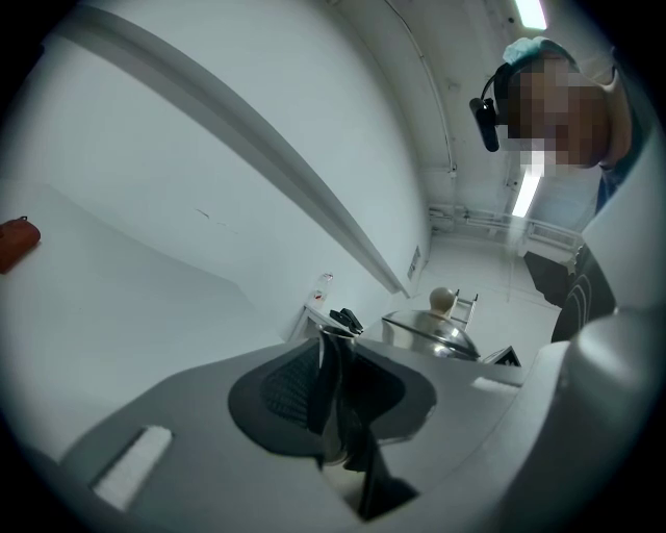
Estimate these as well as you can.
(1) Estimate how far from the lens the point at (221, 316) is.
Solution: Depth: 35.2 centimetres.
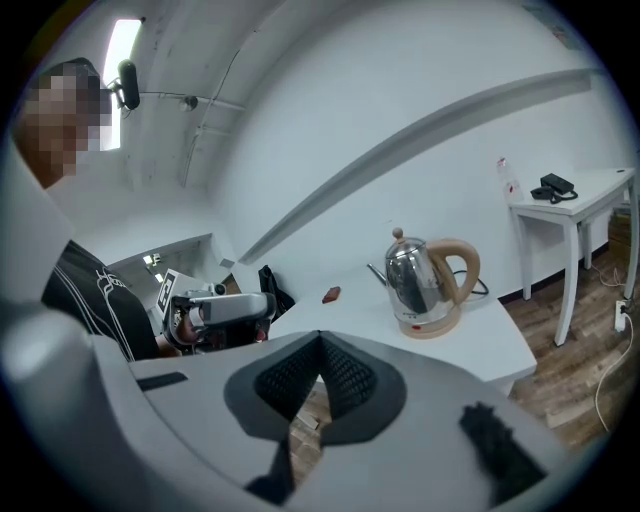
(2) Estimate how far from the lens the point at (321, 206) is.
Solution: Depth: 130.5 centimetres.
